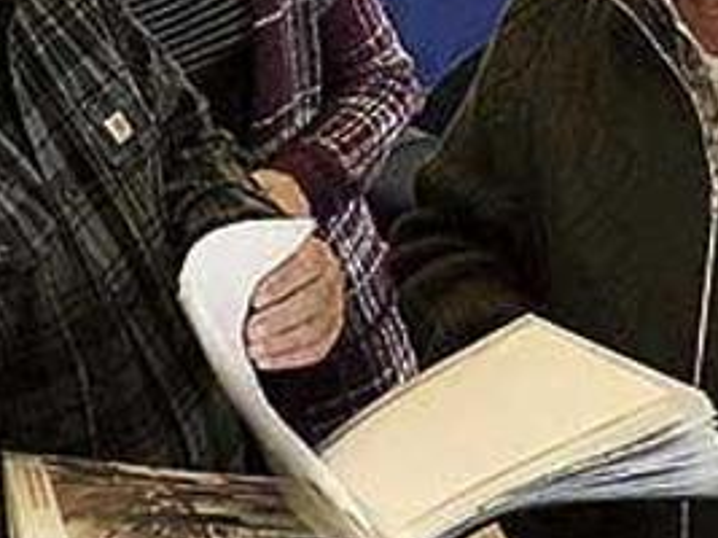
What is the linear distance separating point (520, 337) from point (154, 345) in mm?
279

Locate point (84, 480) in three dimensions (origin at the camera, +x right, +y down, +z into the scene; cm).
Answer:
(-19, 14, 145)

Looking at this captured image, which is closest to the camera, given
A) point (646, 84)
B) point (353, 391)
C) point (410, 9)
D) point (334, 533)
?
point (334, 533)

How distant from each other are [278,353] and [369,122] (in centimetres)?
64

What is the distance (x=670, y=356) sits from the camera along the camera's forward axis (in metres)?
1.67

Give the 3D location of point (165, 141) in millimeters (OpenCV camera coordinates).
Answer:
(-157, -104, 1689)

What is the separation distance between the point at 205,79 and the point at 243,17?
0.25 ft

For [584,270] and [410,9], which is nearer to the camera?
[584,270]

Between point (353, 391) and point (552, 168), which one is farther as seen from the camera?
point (353, 391)

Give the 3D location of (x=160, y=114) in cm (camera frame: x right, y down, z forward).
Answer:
(-16, -13, 168)

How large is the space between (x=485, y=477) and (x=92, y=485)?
27cm

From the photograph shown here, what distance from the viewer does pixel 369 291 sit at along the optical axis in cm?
231

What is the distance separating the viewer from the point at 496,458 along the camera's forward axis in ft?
4.80

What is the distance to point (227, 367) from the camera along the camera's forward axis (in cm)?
141

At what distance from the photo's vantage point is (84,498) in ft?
4.64

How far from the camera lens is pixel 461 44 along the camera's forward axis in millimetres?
4536

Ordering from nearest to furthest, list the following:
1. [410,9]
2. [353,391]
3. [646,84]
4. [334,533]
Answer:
[334,533]
[646,84]
[353,391]
[410,9]

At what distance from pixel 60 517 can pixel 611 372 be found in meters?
0.42

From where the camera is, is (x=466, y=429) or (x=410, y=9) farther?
(x=410, y=9)

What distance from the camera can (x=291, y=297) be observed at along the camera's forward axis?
1.66 m

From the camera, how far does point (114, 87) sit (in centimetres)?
159

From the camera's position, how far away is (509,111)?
1.76 meters

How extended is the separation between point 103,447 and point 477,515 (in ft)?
1.01
